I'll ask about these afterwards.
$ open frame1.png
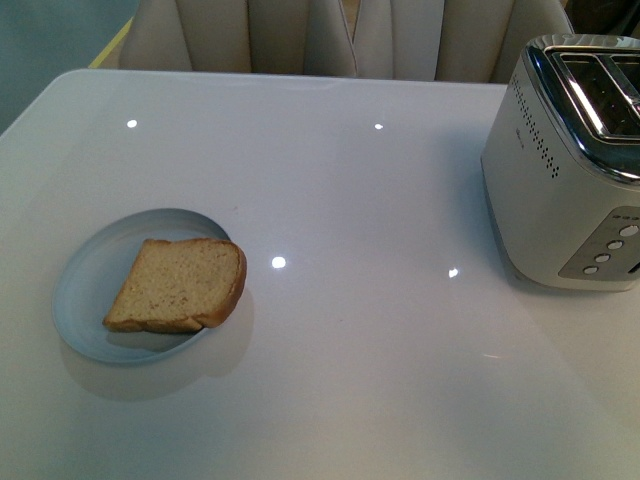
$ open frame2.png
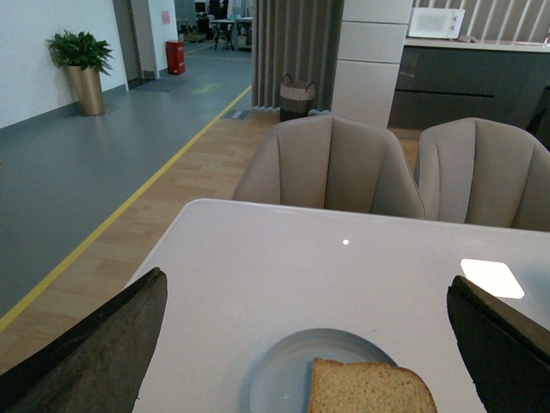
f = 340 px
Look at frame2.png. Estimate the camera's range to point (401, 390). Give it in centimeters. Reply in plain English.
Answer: Estimated at 39.2cm.
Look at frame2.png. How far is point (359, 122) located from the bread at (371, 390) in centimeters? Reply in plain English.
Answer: I get 63.4cm.
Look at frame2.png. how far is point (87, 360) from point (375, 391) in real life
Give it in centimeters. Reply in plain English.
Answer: I get 40.7cm.
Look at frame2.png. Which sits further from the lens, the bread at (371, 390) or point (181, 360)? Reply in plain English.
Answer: Point (181, 360), by depth.
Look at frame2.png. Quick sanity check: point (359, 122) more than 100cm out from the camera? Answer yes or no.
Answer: No.
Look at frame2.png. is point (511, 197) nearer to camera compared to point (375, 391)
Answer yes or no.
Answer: No.
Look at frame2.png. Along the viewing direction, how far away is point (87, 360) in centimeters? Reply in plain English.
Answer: Its depth is about 6.5cm.
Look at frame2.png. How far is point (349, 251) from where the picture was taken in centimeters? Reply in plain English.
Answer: About 72.5cm.
